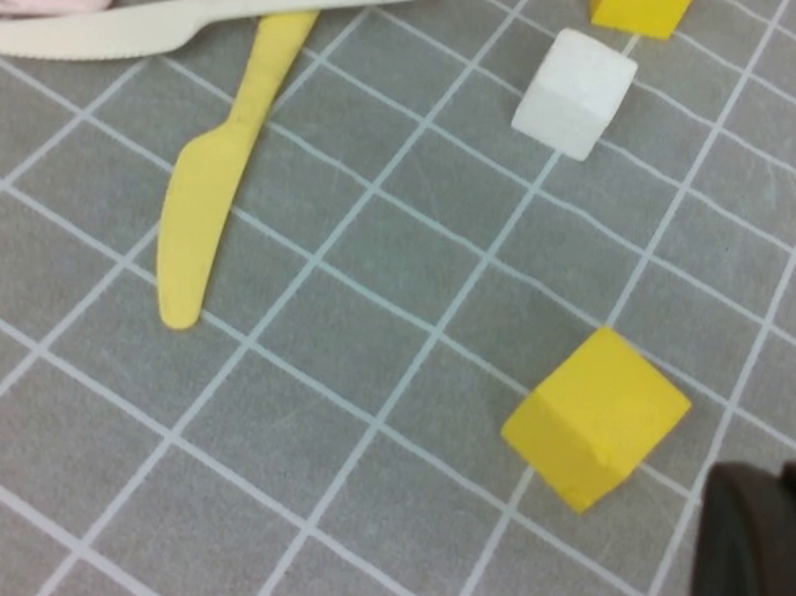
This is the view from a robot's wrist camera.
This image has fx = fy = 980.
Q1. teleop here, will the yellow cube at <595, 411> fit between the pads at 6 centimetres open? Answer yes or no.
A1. yes

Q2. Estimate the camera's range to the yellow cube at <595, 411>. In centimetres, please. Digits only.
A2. 28.1

